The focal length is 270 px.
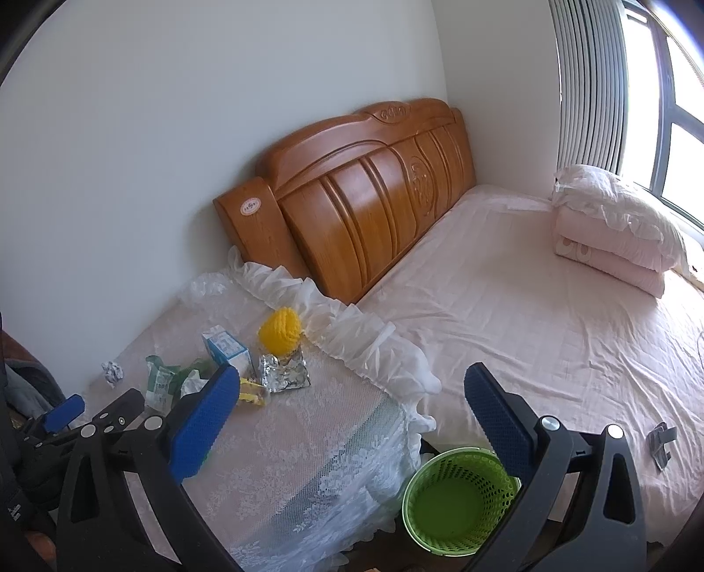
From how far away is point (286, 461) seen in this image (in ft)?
0.98

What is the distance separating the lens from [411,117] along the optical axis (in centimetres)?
98.3

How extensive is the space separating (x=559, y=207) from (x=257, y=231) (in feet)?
3.62

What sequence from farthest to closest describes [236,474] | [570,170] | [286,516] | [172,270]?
1. [570,170]
2. [172,270]
3. [236,474]
4. [286,516]

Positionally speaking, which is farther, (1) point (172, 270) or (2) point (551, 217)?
(2) point (551, 217)

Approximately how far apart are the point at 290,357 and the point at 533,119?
1687 mm

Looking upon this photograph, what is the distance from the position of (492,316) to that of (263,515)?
0.81 metres

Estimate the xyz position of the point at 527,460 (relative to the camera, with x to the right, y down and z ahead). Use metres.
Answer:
(0.053, 0.052, 0.056)

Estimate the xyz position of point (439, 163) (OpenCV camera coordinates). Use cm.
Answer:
(41.4, -59.3, 113.2)

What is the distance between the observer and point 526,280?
2.842ft

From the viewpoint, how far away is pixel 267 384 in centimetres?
38.2

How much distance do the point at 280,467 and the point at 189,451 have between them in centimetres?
29.4

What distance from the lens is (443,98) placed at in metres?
1.27

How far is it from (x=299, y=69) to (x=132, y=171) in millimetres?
584

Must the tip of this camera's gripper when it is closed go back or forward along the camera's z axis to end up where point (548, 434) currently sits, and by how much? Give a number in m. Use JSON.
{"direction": "back", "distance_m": 0.071}

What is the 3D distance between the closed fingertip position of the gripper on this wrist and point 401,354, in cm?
27.8

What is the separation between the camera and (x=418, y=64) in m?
1.02

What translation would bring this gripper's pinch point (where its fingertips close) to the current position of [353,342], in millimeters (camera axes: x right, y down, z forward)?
(1, 46, 287)

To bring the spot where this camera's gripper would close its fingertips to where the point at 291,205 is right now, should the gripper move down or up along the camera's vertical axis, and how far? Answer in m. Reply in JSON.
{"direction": "up", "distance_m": 0.262}

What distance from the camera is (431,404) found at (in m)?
0.63

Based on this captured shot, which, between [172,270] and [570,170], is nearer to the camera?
[172,270]

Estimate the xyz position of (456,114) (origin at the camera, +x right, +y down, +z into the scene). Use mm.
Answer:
(617, -1030, 1269)

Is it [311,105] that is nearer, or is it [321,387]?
[321,387]

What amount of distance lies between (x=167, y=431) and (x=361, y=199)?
848 millimetres

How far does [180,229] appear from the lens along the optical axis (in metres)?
0.59

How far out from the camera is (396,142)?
0.94 meters

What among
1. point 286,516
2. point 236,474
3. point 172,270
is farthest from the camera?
point 172,270
